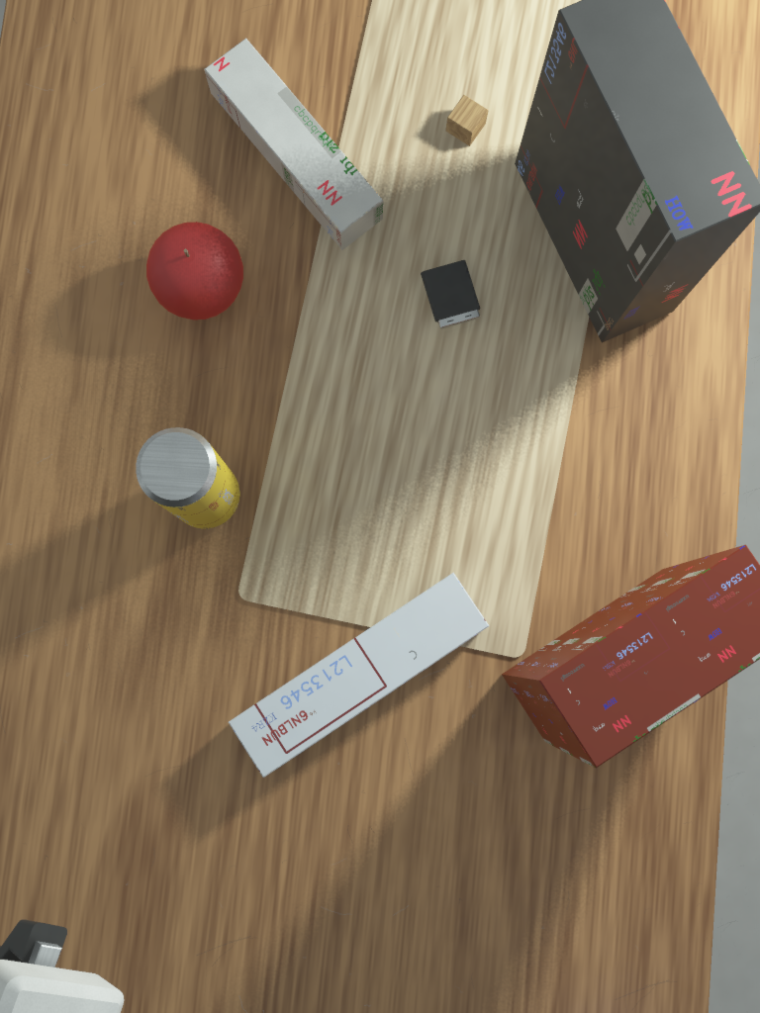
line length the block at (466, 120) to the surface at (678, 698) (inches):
19.0
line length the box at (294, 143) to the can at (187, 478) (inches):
11.6
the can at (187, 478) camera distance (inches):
28.3
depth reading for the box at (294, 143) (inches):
33.4
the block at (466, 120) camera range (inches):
34.1
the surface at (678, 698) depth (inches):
25.3
